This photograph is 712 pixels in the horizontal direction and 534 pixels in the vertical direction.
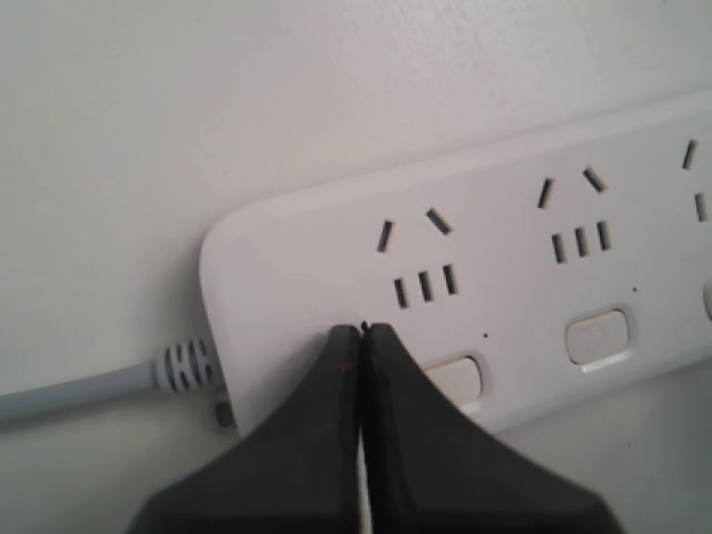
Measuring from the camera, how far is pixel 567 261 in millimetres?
139

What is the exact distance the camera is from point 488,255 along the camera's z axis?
5.26 inches

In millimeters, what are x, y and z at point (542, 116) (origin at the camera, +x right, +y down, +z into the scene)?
(55, -37, 160)

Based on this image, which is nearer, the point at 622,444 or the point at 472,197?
the point at 472,197

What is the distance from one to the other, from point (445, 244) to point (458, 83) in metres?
0.05

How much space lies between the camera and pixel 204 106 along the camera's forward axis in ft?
0.46

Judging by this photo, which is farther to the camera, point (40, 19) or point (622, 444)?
point (622, 444)

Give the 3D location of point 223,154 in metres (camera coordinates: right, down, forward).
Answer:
(-0.034, -0.023, 0.141)

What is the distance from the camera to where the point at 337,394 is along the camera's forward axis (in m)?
0.09

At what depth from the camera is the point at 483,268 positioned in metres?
0.13

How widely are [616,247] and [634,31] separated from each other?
7.0cm

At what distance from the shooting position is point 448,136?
6.08 inches

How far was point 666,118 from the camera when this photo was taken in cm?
14.4

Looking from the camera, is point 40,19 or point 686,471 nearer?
point 40,19

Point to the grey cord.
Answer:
(67, 394)

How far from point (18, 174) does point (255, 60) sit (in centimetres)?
6.3

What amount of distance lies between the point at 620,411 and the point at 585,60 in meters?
0.11

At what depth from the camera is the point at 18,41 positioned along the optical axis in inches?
5.11
